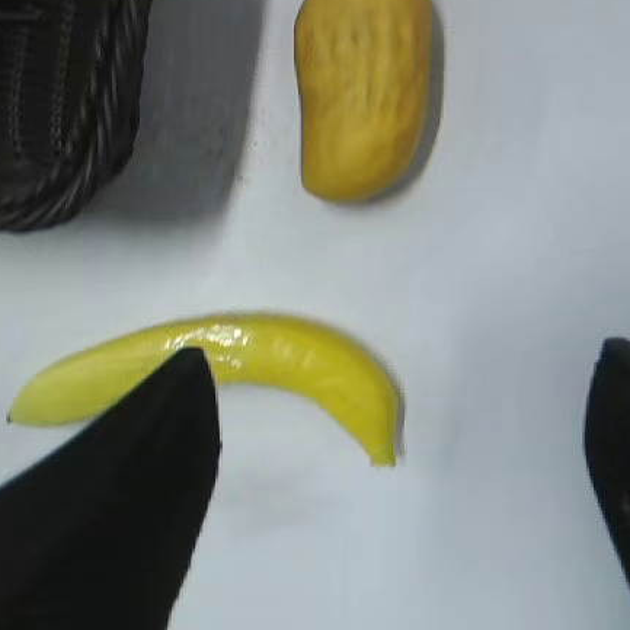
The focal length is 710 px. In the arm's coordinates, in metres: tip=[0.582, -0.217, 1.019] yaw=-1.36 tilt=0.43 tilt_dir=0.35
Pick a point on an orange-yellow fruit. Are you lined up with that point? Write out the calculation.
Orange-yellow fruit: pixel (363, 70)
Going straight down, the gripper lands at: (426, 307)
Gap right in the picture ≈ -0.023 m
Gap up in the picture ≈ 0.101 m
Picture right, in the arm's axes = (cos(yaw), sin(yaw)) = (cos(-1.36), sin(-1.36)) = (0.209, -0.978)
Picture up, in the arm's axes = (-sin(yaw), cos(yaw)) = (0.978, 0.209)
Move = gap right × picture right + gap up × picture up = -0.023 × (0.209, -0.978) + 0.101 × (0.978, 0.209) = (0.094, 0.044) m
Target = tip + move = (0.582, -0.217) + (0.094, 0.044) = (0.676, -0.173) m
Distance to move = √(0.094² + 0.044²) = 0.104 m
Lined up (within 0.02 m)? 0.104 ≥ 0.02, so no
